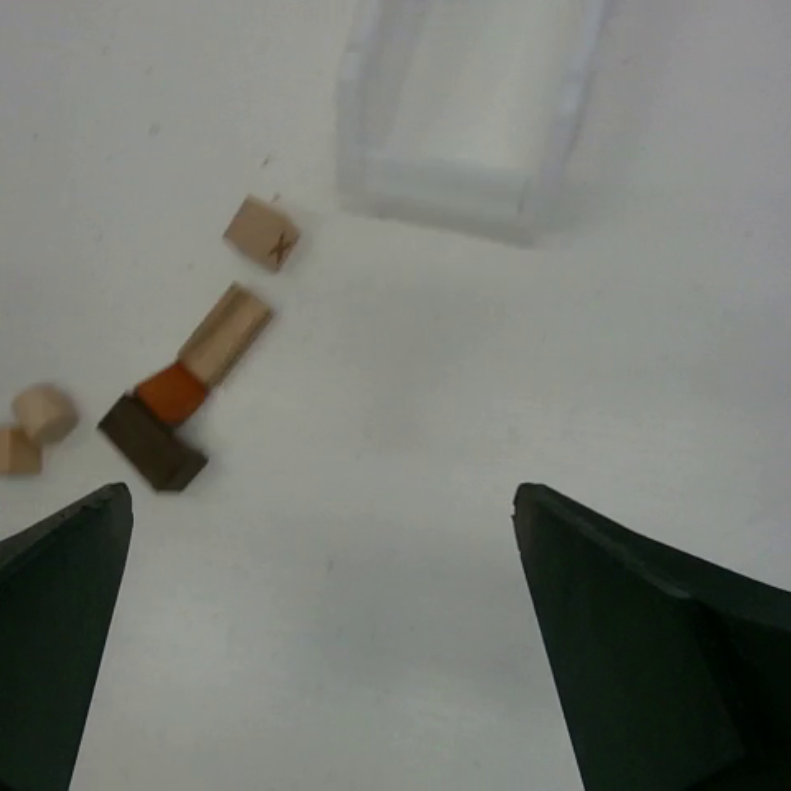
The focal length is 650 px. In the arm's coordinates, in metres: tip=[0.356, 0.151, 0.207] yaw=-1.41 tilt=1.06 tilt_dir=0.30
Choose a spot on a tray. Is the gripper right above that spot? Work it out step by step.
Tray: pixel (468, 124)
Where the gripper would land: (436, 501)
Gap right in the image ≈ 0.027 m
Gap up in the image ≈ 0.216 m
Image right, in the arm's axes = (cos(yaw), sin(yaw)) = (cos(-1.41), sin(-1.41)) = (0.160, -0.987)
Image up, in the arm's axes = (-sin(yaw), cos(yaw)) = (0.987, 0.160)
Move = gap right × image right + gap up × image up = 0.027 × (0.160, -0.987) + 0.216 × (0.987, 0.160) = (0.218, 0.008) m
New position = tip + move = (0.356, 0.151) + (0.218, 0.008) = (0.574, 0.159) m
Length of the move = √(0.218² + 0.008²) = 0.218 m
Lined up (within 0.02 m)? 0.218 ≥ 0.02, so no
